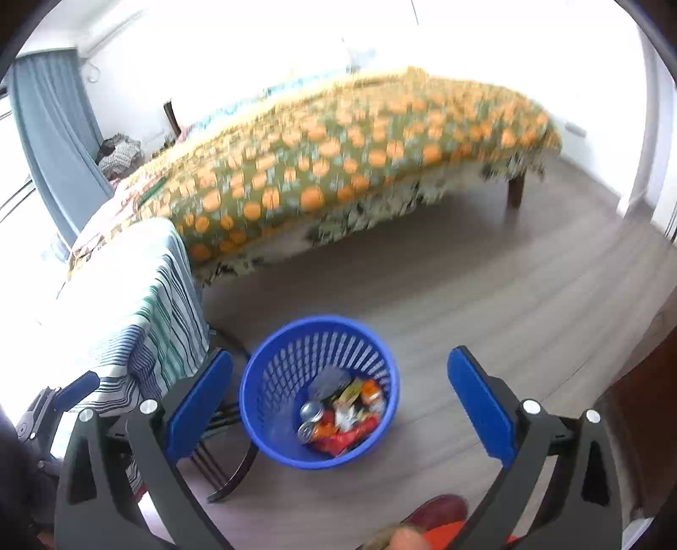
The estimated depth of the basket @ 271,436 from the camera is 0.37 meters.
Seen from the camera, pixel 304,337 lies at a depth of 0.47 meters.
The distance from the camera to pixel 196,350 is 0.40 meters.
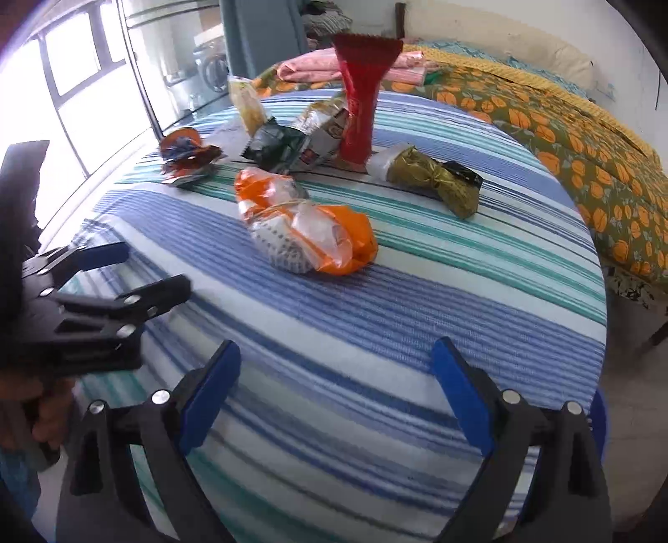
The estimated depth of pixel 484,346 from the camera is 0.11 meters.
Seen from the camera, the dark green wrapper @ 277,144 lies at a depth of 0.19 meters.
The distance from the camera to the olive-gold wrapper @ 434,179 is 0.17 meters.
